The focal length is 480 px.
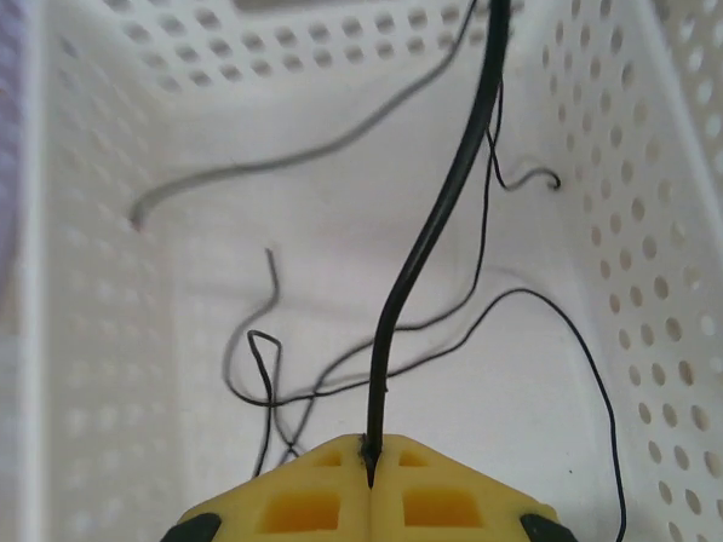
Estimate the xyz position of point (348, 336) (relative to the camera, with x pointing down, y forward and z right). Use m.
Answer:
(0.030, 0.213, -0.006)

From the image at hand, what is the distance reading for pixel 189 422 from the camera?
206 millimetres

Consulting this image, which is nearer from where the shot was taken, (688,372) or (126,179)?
(688,372)

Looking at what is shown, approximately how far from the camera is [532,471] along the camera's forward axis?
0.652 ft

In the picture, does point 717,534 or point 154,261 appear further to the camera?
point 154,261

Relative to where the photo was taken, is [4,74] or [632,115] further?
[4,74]

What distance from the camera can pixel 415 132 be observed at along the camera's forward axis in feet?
0.769

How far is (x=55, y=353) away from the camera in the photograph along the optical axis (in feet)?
0.464

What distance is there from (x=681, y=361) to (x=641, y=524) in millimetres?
84

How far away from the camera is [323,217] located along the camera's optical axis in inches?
8.92

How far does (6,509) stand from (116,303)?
0.113 m

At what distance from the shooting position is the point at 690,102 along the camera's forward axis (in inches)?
7.03

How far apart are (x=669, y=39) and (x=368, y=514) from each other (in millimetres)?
212

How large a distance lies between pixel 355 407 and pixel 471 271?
8.0 centimetres

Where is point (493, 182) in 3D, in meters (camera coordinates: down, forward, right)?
(-0.042, 0.227, 0.063)

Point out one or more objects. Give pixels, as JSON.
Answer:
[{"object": "black cable", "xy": [432, 235]}]

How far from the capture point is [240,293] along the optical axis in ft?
0.720

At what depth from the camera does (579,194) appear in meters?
0.212
